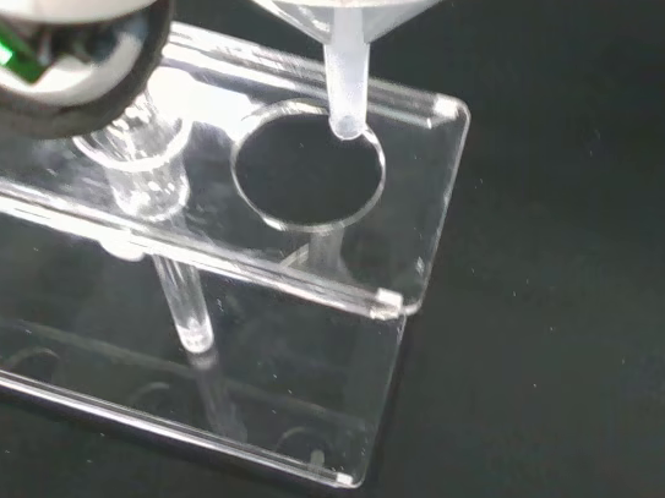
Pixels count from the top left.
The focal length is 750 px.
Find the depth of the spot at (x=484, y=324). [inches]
15.5 in
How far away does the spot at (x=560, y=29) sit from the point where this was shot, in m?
0.498 m
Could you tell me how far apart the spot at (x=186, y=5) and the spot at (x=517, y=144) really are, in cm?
23.4 cm
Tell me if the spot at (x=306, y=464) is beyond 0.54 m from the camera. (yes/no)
no
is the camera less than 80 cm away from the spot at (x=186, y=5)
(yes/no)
yes
